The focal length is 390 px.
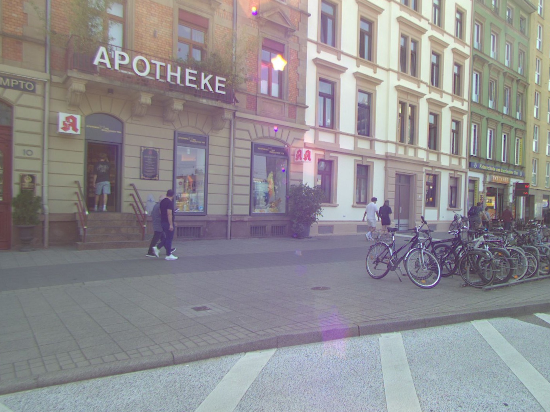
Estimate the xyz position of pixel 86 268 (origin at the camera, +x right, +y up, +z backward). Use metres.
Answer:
(-3.70, -1.19, -7.82)

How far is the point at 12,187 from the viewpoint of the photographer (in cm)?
1062

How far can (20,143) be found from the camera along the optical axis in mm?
10631

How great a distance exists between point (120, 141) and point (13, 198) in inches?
130

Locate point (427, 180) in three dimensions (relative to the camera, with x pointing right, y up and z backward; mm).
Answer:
(8865, 1409, -22410)

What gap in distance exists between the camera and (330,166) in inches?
710

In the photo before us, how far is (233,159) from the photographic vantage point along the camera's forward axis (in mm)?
14531

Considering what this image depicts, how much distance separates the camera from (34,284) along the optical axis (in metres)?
6.54

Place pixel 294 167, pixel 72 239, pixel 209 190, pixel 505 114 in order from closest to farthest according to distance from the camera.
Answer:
pixel 72 239, pixel 209 190, pixel 294 167, pixel 505 114

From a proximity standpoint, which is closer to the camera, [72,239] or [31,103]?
[31,103]

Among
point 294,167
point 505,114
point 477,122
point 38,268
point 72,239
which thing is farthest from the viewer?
point 505,114

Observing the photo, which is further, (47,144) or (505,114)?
(505,114)

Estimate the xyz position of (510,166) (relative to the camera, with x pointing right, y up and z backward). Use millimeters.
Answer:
(17471, 2806, -28464)

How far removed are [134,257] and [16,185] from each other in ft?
13.0

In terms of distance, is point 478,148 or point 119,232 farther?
point 478,148

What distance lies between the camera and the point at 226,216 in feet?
47.1

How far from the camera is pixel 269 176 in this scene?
16.1 metres

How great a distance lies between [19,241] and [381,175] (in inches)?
609

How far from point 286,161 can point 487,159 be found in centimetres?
1769

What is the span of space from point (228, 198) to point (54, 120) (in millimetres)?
5886

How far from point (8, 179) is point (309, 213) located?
983cm

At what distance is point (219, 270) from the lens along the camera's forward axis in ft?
27.0

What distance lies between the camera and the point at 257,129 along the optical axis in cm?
1505
